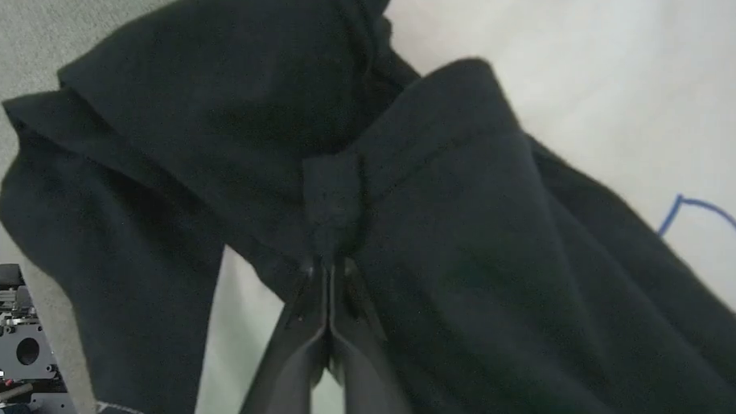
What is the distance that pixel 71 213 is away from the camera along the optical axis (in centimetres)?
13.7

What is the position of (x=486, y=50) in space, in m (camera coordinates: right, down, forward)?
(0.035, -0.048, 0.125)

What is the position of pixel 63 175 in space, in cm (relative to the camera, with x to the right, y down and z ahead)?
(-11.6, -1.2, 13.9)

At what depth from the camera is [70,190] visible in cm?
13.8

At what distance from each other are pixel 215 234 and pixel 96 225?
0.153ft

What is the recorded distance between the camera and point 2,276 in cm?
32.6

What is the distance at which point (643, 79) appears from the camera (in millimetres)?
116

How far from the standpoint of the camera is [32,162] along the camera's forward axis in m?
0.142

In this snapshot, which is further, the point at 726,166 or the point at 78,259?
the point at 78,259

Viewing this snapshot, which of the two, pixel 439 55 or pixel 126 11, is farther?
pixel 126 11

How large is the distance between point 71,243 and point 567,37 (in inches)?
7.06

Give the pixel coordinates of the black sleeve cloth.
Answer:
(266, 90)

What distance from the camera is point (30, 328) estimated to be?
328 mm

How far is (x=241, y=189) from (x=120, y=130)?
1.88 inches

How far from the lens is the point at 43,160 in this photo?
5.54 inches

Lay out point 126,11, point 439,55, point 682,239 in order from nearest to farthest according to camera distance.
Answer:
point 682,239 < point 439,55 < point 126,11

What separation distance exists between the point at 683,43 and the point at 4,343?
20.19 inches

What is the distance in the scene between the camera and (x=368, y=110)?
0.130m
